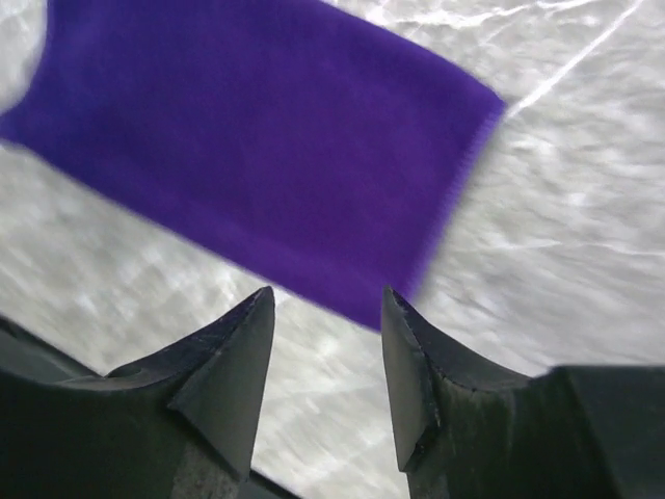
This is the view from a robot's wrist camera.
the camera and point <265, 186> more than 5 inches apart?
yes

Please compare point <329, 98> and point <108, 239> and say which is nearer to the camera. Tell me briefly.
Looks like point <329, 98>.

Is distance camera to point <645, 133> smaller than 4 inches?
no

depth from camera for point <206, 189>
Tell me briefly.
Depth: 10.9 inches.

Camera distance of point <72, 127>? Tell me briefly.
Approximately 11.0 inches.

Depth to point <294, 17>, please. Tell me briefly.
The depth is 9.8 inches.

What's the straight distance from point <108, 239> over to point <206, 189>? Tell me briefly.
3.8 inches or so.

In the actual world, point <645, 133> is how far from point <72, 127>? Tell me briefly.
roughly 14.7 inches

